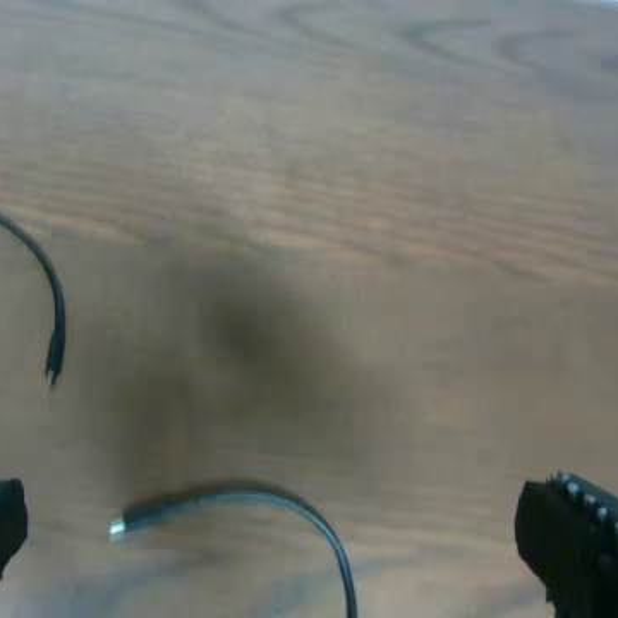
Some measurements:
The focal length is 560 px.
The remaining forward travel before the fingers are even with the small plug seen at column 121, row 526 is 13 centimetres.
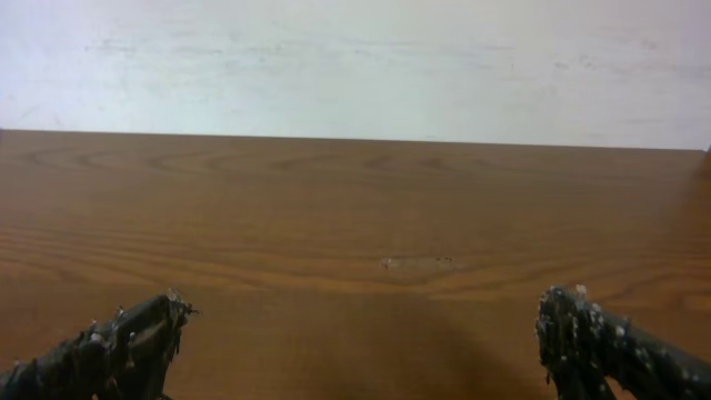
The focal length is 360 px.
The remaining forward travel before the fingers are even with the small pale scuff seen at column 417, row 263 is 23 centimetres.
